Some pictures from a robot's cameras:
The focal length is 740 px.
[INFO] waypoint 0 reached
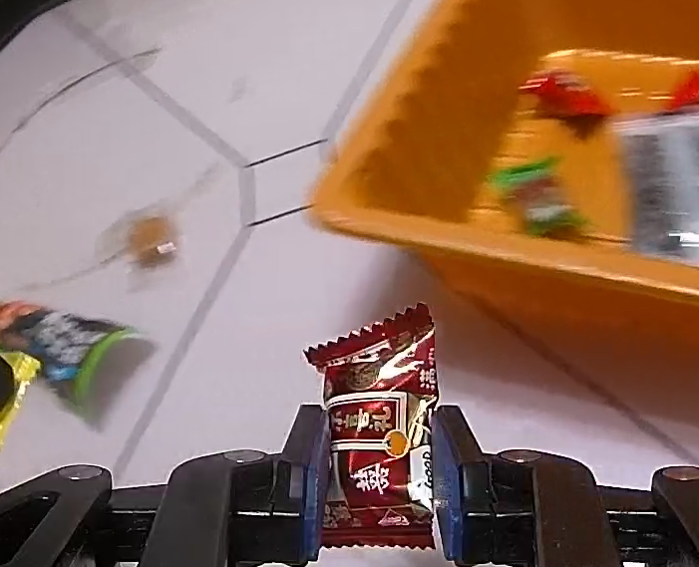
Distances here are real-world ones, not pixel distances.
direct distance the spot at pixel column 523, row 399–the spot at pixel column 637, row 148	11.2 cm
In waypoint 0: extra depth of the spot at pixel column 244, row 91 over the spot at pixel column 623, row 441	19.6 cm
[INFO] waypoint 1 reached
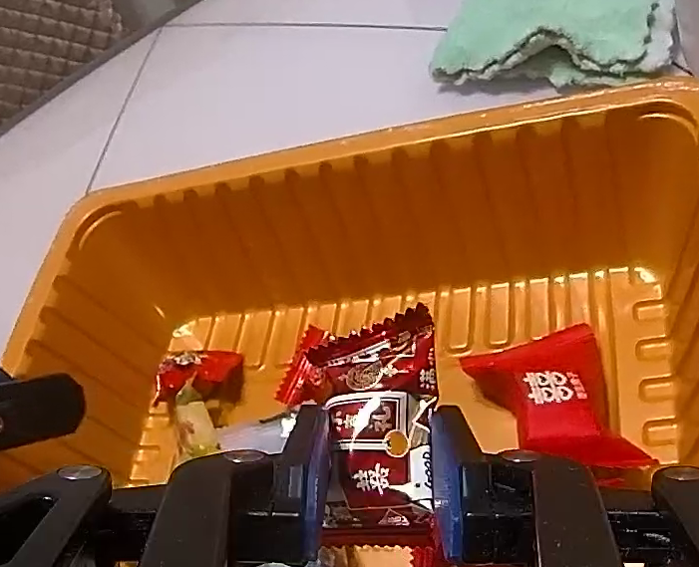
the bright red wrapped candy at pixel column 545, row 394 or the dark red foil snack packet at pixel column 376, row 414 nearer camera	The dark red foil snack packet
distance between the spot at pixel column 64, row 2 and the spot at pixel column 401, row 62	84.1 cm
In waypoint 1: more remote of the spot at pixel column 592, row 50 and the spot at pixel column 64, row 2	The spot at pixel column 64, row 2
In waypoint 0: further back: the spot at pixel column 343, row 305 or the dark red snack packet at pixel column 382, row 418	The spot at pixel column 343, row 305
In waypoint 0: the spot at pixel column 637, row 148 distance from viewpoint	28.2 cm
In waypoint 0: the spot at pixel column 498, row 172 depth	32.5 cm
